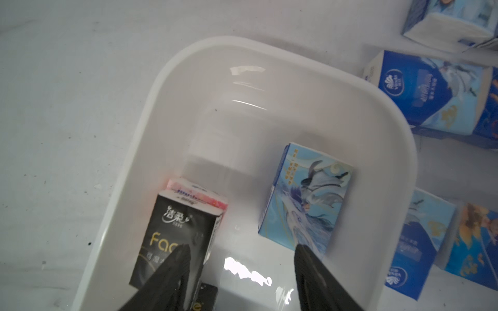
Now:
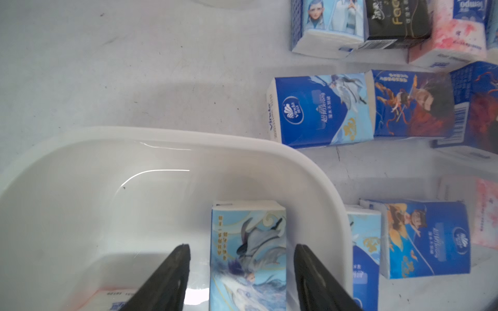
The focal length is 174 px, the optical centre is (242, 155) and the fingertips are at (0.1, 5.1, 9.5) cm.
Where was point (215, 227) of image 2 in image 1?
[289, 157]
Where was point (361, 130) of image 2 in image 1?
[460, 121]
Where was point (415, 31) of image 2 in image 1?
out of view
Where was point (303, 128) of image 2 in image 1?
[399, 101]
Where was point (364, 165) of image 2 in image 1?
[446, 164]
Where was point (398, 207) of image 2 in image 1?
[478, 208]
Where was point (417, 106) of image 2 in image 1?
out of view
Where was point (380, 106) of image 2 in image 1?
[491, 103]
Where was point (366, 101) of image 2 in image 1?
[477, 94]
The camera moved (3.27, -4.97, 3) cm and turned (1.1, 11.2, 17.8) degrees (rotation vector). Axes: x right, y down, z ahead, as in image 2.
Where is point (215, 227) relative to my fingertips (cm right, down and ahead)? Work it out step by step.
Match in image 1: (289, 157)
Lens distortion: small
Corrected for the turn = (289, 157) rotated by (-1.1, -11.2, -17.8) degrees = (253, 151)
Shift in y = 151 - 227 = -76 px
Pixels from centre = 151 - 155 = -4 px
Depth = (focal length × move down - pixels from centre × move ahead) / shift = (174 × (-4.97) - (-4) × 3) / (-76) = (-864.78 - (-12)) / (-76) = -852.78 / (-76) = 11.2 cm
Right of the camera ≈ -1.7 cm
Down from the camera ≈ 4.3 cm
From the fingertips = (right, down, depth) - fingertips = (-1.7, 4.3, 11.2) - (0.1, 5.1, 9.5) = (-1.8, -0.8, 1.7) cm
Between the fingers? no
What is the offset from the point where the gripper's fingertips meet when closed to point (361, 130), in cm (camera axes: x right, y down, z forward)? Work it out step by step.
Match in image 1: (460, 121)
Lens distortion: small
Corrected for the turn = (460, 121) rotated by (-1.1, -11.2, -17.8) degrees = (373, 82)
Shift in y = 82 - 130 = -48 px
Pixels from centre = 82 - 155 = -73 px
Depth = (focal length × move down - pixels from centre × move ahead) / shift = (174 × (-4.97) - (-73) × 3) / (-48) = (-864.78 - (-219)) / (-48) = -645.78 / (-48) = 13.5 cm
Right of the camera = (x - centre x) × depth / focal length = (361 - 242) × 13.5 / 174 = 9.2 cm
Down from the camera = (y - centre y) × depth / focal length = (130 - 155) × 13.5 / 174 = -1.9 cm
From the fingertips = (right, down, depth) - fingertips = (9.2, -1.9, 13.5) - (0.1, 5.1, 9.5) = (9.1, -7.0, 4.0) cm
Between the fingers? no
